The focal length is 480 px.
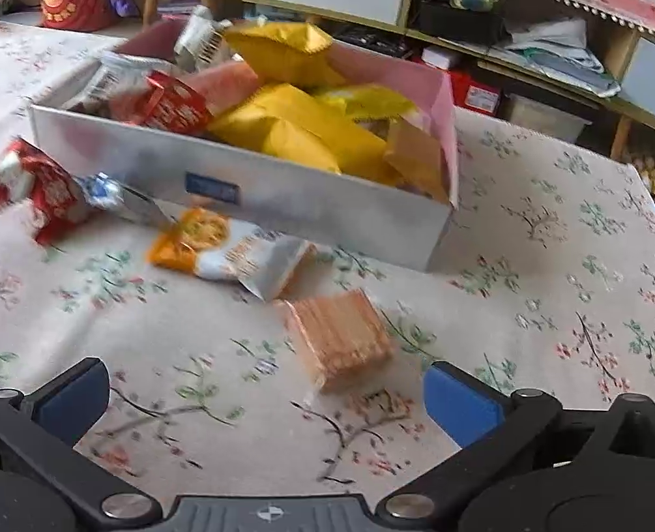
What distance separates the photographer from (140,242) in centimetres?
24.2

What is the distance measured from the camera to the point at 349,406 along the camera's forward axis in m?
0.20

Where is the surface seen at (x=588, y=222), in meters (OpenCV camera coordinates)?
(0.209, -0.032, 0.344)

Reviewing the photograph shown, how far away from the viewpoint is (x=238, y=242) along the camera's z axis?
9.30 inches

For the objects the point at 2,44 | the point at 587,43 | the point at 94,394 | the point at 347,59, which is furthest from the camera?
the point at 587,43

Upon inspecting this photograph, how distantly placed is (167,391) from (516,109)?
1.14m

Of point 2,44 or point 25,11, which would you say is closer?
point 2,44

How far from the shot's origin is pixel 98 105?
0.858 ft

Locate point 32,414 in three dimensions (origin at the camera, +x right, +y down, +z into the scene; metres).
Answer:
(-0.057, 0.030, 0.079)

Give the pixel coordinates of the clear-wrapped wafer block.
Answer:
(338, 332)

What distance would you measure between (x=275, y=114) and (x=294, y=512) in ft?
0.83

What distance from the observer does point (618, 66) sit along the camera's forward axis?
36.73 inches

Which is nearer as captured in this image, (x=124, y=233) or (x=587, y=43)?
(x=124, y=233)

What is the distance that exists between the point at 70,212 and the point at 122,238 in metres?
0.04

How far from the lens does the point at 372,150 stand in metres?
0.28

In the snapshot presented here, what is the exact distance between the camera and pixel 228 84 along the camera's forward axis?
1.016 ft

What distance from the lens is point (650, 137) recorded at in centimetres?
107.8

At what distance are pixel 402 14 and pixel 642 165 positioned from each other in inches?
30.76
